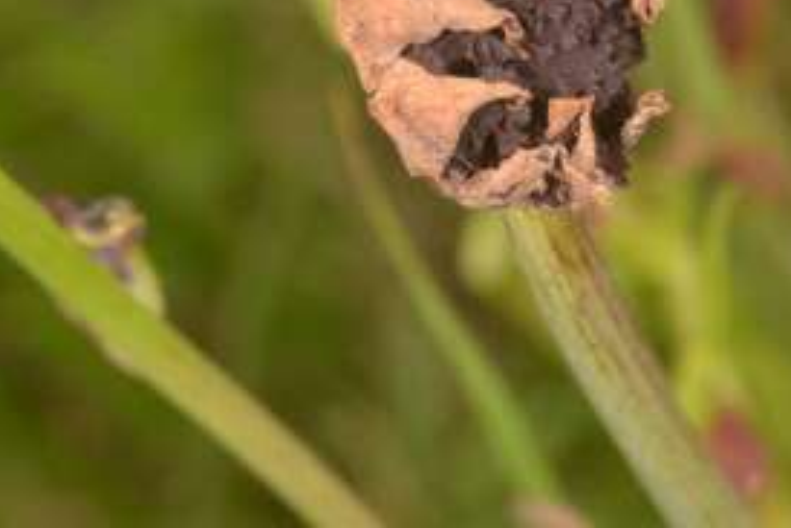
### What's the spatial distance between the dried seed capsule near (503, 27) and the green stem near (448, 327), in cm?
~3.5 cm.

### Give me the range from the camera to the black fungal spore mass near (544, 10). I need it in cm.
~11.7 cm.

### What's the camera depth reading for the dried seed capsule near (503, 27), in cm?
~11.6 cm.

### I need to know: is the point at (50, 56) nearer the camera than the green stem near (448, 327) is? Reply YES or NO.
NO.

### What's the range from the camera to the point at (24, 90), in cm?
~23.9 cm.

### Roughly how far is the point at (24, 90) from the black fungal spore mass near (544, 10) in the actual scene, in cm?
~12.7 cm.

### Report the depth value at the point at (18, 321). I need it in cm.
~23.6 cm.

